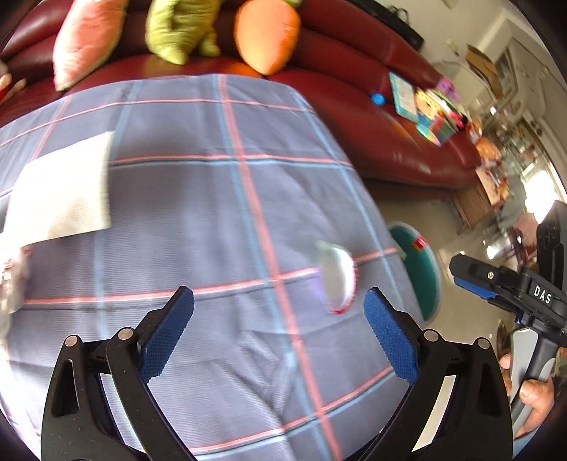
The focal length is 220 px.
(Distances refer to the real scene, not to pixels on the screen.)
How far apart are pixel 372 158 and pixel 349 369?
60.1 centimetres

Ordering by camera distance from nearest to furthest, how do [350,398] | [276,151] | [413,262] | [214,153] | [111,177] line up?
[350,398]
[111,177]
[214,153]
[276,151]
[413,262]

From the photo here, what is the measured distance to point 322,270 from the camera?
223 mm

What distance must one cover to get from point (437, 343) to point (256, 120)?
0.360 metres

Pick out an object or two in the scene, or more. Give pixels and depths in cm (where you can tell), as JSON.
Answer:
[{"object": "white napkin", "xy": [60, 192]}, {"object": "small round lidded cup", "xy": [336, 277], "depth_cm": 22.1}, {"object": "checked tablecloth", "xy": [212, 199], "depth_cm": 22.8}]

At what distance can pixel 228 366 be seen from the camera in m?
0.157

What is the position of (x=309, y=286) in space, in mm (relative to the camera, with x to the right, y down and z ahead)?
(34, 58, 219)

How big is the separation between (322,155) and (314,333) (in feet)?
0.860

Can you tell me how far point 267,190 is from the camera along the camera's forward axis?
0.847 feet

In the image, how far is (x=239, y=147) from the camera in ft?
0.914

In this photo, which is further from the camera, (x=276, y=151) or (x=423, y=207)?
(x=423, y=207)

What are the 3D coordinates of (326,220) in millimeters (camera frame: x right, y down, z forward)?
(62, -13, 269)

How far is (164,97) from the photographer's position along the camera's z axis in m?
0.286

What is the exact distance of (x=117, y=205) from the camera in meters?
0.183

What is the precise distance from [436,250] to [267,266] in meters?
1.455

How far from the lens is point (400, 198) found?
0.968 m

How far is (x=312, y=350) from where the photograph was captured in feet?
0.613

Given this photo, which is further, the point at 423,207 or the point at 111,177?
the point at 423,207
